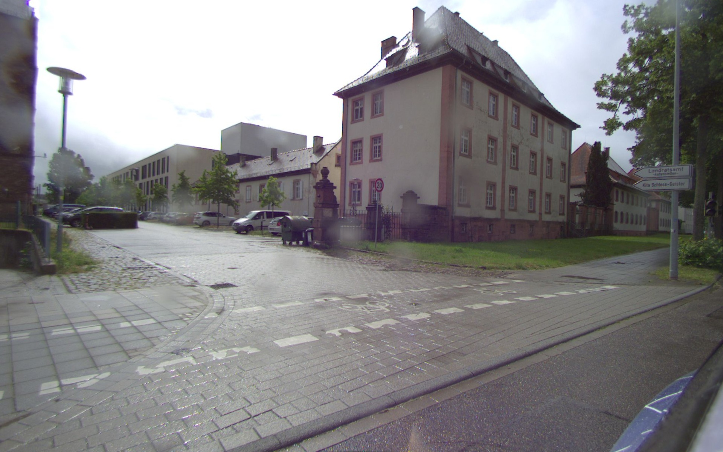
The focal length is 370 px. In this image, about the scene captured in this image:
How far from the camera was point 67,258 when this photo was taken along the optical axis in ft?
32.9

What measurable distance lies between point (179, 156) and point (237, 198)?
1101 inches

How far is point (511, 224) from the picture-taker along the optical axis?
3009cm

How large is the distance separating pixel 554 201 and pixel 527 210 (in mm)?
6244

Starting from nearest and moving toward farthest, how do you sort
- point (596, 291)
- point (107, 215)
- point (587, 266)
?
point (596, 291), point (587, 266), point (107, 215)

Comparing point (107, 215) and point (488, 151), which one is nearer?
point (488, 151)

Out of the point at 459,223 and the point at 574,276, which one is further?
the point at 459,223

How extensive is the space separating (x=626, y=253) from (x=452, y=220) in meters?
9.38

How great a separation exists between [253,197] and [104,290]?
3796 cm

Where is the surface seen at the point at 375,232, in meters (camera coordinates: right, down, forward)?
(0.99, 0.53, 19.46)

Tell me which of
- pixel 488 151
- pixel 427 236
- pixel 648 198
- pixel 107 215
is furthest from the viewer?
pixel 648 198

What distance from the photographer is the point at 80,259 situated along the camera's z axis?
34.2ft

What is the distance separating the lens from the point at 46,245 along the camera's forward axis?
1029cm

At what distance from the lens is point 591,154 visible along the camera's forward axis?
5049cm

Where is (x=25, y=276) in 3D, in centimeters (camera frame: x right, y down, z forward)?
(-822, 130, 928)

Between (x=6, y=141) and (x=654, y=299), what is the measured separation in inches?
1762

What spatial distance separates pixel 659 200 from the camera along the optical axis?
7526 centimetres

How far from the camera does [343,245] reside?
56.9 feet

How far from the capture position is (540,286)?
8.81 meters

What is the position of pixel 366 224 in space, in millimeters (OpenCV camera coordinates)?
(531, 131, 19668)

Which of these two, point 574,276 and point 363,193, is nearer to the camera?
point 574,276

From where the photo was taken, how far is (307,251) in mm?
15979

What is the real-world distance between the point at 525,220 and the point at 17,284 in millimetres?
32476
